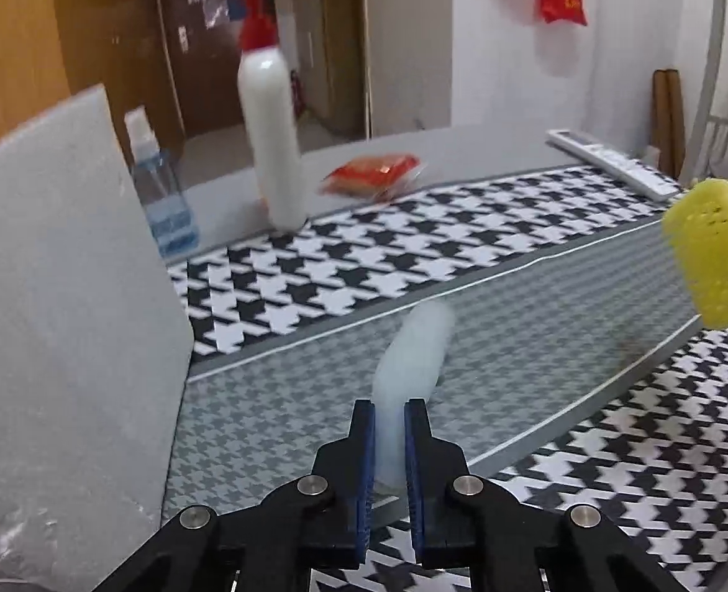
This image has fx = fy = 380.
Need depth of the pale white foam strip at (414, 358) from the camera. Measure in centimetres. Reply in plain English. Approximately 14.6 cm.
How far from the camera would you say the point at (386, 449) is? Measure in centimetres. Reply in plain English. It's about 12.2 cm away.
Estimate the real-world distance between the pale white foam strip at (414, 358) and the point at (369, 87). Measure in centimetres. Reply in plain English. I'd say 206.4 cm.
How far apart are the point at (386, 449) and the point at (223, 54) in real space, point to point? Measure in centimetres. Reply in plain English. Somewhere around 378.0 cm.
